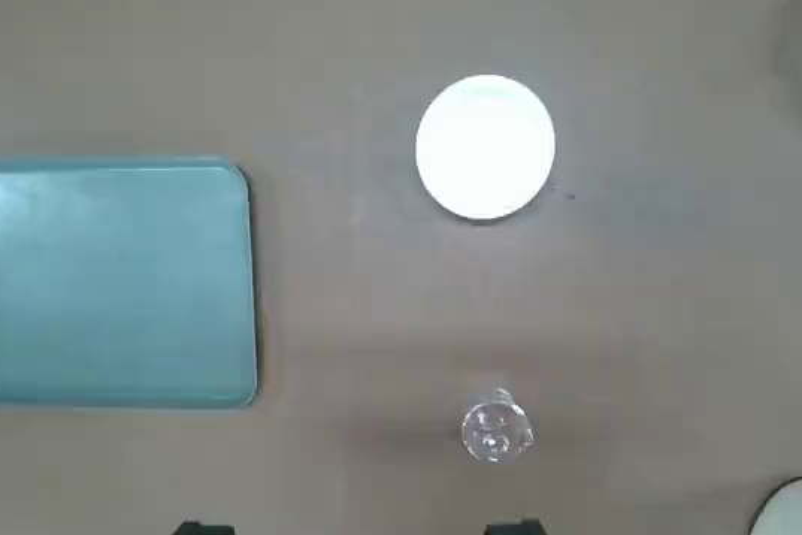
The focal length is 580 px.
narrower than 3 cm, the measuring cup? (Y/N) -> N
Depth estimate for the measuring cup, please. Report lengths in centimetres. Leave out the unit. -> 59.1
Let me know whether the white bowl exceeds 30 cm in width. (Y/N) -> N
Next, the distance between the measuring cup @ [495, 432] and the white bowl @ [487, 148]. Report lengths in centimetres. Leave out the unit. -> 27.5
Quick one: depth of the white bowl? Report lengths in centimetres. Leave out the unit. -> 50.7
